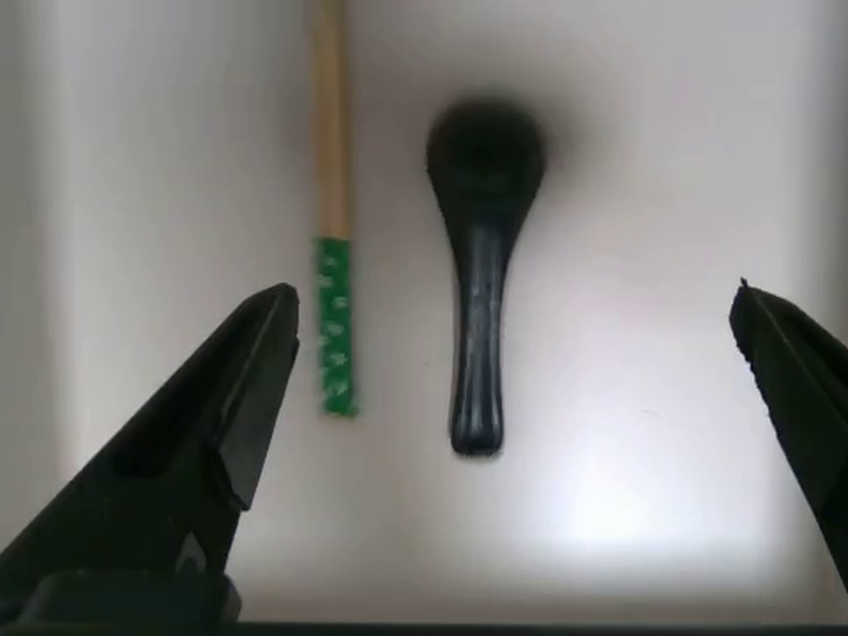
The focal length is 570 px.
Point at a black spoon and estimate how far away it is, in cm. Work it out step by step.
Pixel: (479, 285)
Opposite edges: (486, 98), (486, 456)
Size in the image = 456 − 98 = 358 px
Actual size ≈ 14.7 cm
Depth = focal length × actual size ÷ size in the image = 570 × 14.7 ÷ 358 = 23.4 cm
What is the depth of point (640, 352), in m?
0.251
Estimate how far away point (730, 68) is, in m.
0.218
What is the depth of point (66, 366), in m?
0.245
